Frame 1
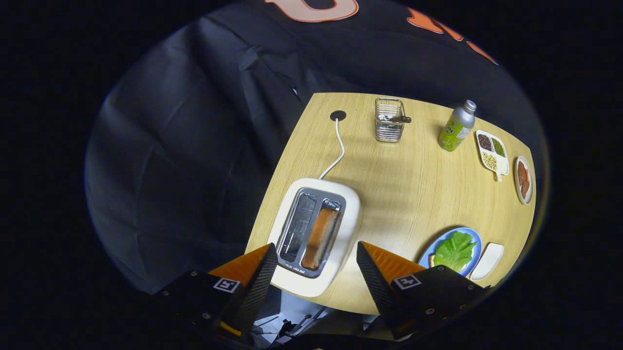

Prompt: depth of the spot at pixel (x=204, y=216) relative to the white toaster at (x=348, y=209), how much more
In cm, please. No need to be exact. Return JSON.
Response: {"value_cm": 29}

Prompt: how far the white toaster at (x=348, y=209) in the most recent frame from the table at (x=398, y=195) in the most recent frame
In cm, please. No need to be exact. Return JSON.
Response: {"value_cm": 21}

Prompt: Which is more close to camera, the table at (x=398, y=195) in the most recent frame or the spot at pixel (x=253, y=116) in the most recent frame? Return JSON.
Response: {"value": "table at (x=398, y=195) in the most recent frame"}

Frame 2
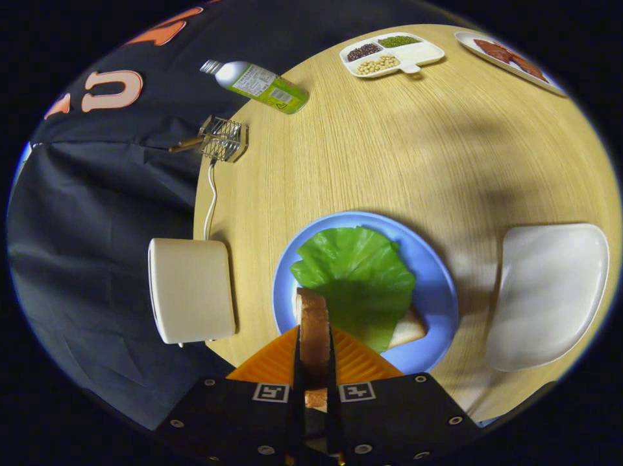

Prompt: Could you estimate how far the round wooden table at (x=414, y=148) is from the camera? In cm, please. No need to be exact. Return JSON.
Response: {"value_cm": 19}

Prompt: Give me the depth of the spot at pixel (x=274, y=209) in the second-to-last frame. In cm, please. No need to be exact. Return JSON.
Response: {"value_cm": 46}

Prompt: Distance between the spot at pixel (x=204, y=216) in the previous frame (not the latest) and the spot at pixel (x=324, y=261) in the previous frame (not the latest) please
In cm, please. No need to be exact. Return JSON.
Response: {"value_cm": 56}

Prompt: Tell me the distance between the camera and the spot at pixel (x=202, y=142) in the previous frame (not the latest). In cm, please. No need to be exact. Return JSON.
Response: {"value_cm": 48}

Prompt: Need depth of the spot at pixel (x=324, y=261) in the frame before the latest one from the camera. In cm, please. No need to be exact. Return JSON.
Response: {"value_cm": 20}

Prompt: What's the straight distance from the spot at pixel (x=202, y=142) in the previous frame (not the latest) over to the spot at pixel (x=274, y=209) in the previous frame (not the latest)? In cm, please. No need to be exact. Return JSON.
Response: {"value_cm": 41}

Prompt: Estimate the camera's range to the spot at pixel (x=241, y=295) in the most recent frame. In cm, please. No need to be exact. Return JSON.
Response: {"value_cm": 38}

